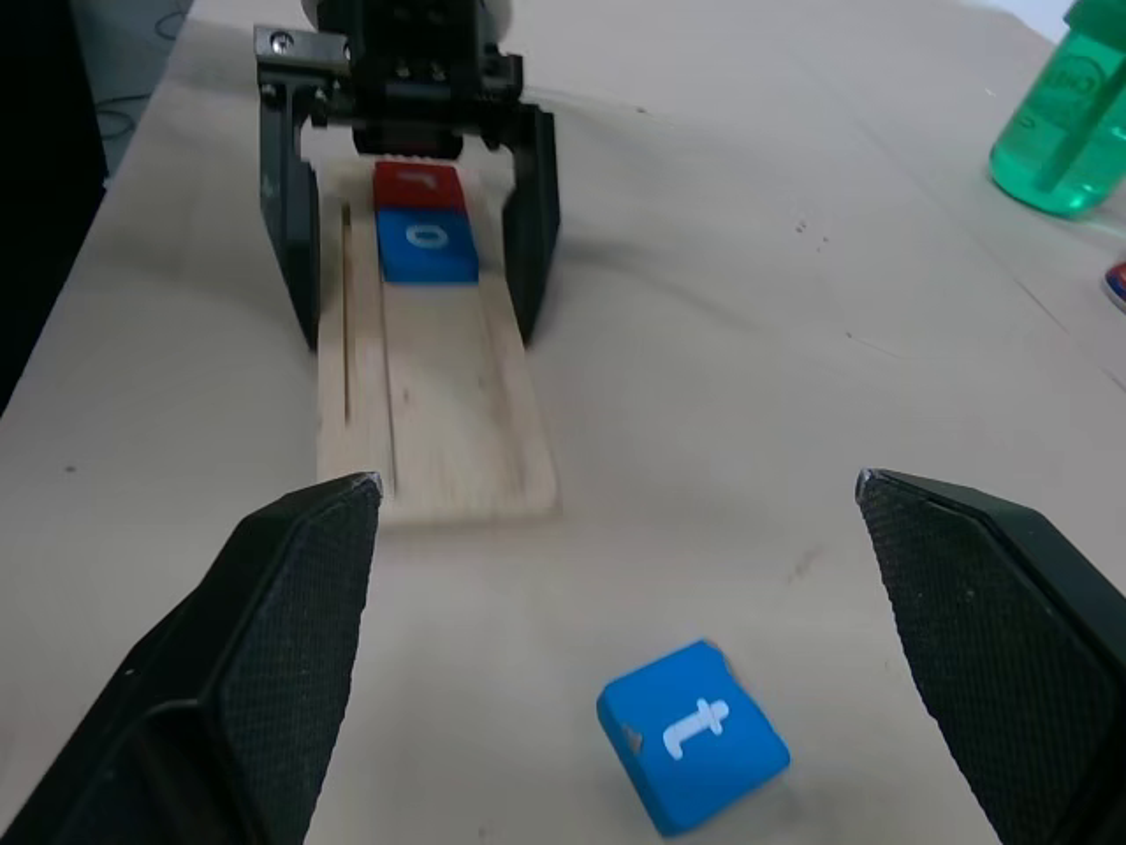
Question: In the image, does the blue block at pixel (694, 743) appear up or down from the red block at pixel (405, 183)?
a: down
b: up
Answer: a

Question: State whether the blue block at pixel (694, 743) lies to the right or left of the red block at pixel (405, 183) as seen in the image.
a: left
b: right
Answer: b

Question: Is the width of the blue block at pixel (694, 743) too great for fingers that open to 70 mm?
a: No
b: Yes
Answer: a

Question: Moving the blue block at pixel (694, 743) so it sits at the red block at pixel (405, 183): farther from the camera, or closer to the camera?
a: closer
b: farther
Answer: b

